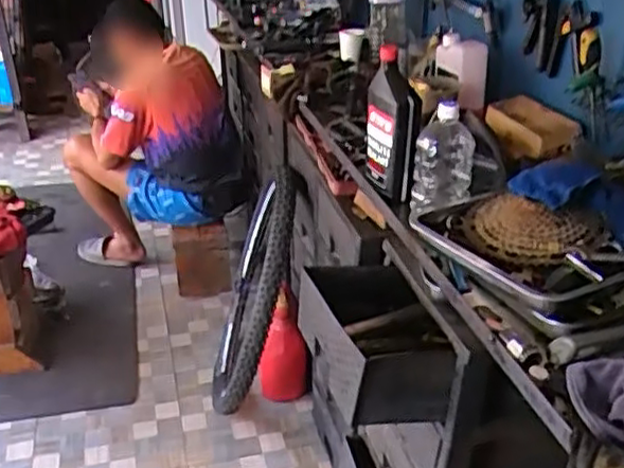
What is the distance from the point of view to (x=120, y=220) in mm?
2630

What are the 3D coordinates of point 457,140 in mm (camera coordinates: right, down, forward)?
(218, -141, 1088)

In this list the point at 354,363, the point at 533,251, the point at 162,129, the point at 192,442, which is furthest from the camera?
the point at 162,129

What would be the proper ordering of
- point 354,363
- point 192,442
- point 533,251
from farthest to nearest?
point 192,442, point 354,363, point 533,251

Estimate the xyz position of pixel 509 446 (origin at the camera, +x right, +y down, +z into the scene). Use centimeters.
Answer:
(31.2, 33.7, 114.9)

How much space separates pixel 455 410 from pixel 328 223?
598 millimetres

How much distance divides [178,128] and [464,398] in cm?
151.7

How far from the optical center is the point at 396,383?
108.2 centimetres

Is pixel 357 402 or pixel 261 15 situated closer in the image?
pixel 357 402

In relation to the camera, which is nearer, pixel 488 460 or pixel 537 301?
pixel 537 301

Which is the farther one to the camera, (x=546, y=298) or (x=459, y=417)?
(x=459, y=417)

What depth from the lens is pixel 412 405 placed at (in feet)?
3.63

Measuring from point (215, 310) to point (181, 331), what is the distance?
0.469 ft

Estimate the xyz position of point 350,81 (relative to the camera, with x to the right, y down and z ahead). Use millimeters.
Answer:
(81, -326, 1529)

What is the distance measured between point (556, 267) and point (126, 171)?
1.77 meters

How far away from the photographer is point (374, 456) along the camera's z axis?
1438mm

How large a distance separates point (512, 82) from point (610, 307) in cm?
68.5

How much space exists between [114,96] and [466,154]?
5.152ft

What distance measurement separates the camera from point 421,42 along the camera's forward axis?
1761mm

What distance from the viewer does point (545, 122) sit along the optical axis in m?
1.34

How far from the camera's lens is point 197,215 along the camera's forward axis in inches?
94.96

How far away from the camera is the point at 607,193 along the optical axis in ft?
3.28

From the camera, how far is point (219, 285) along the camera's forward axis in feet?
8.10
